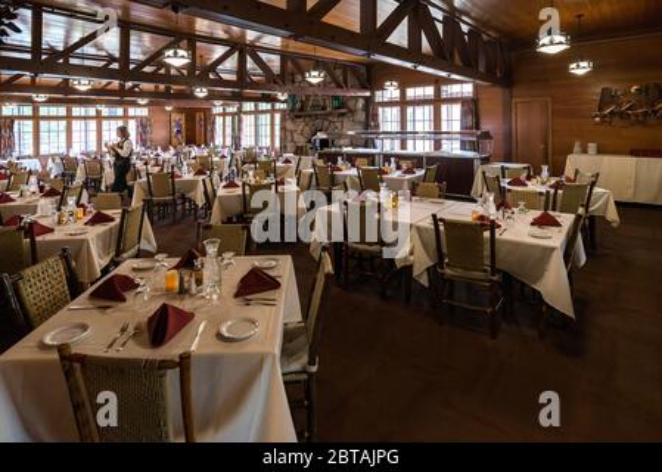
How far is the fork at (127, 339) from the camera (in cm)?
201.7
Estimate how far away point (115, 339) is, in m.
2.017
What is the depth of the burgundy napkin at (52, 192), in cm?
594.5
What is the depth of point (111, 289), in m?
2.498
